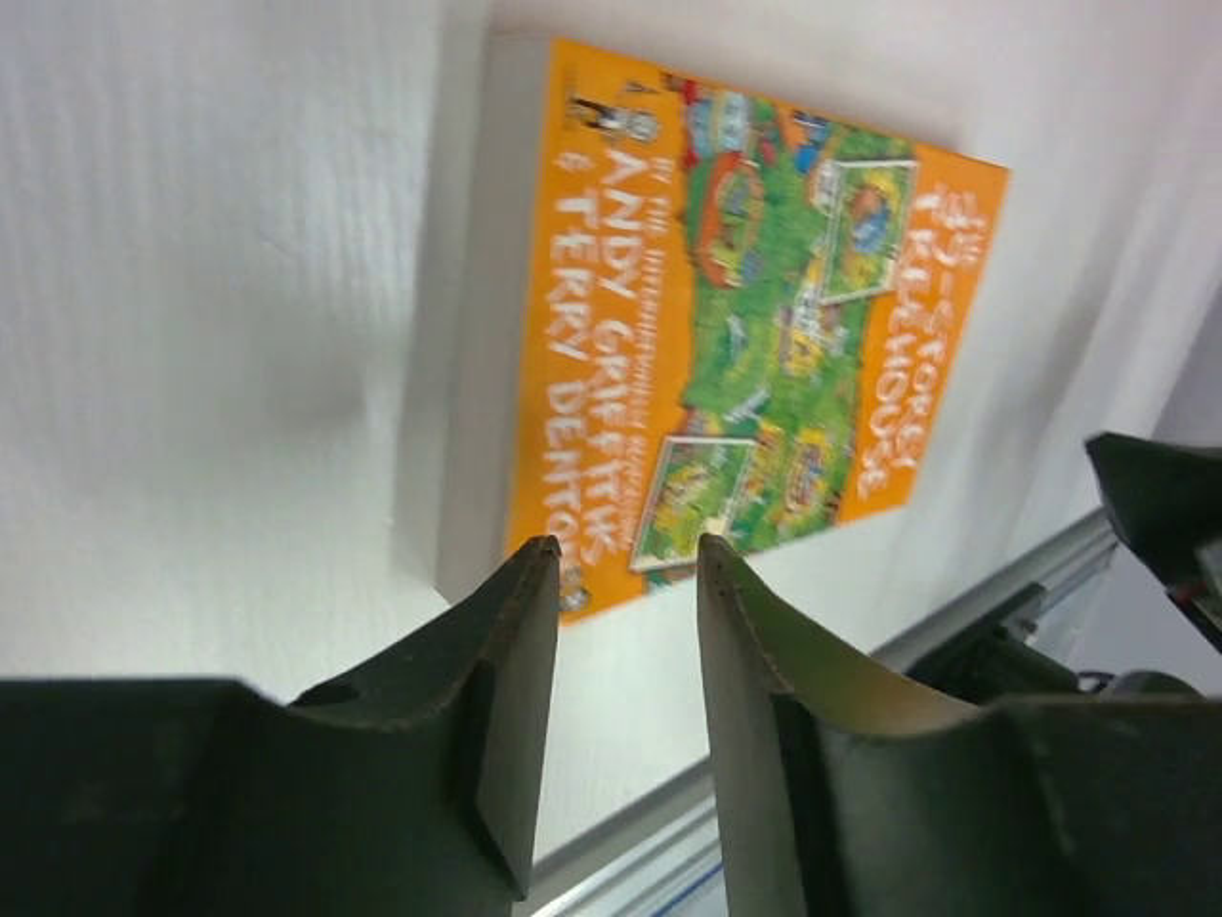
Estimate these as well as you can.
Do you know how wide the book is? I need it in inches. Leave out the unit.
5.1
Give the depth of the book relative to the camera. I need it in inches. Leave out the unit.
7.2
